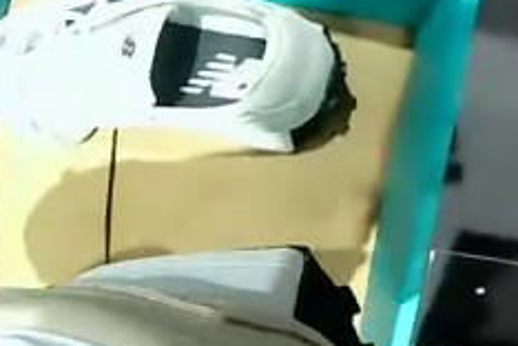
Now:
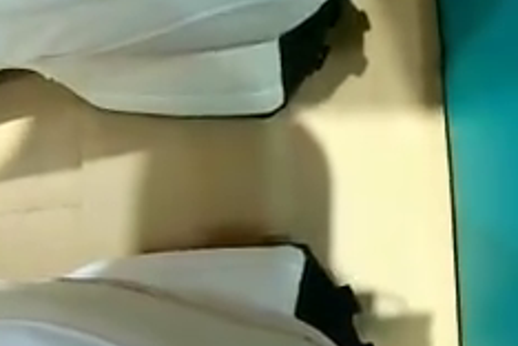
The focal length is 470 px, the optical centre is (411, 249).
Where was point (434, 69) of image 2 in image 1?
[390, 138]
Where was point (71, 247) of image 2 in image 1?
[180, 193]
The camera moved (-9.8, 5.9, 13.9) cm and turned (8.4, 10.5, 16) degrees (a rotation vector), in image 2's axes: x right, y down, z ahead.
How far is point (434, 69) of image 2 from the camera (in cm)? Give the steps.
In image 1: (390, 138)
Lens distortion: too large to triangulate
Depth ~ 18.7 cm
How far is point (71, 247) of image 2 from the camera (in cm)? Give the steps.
In image 1: (180, 193)
Lens distortion: too large to triangulate
Depth ~ 13.9 cm
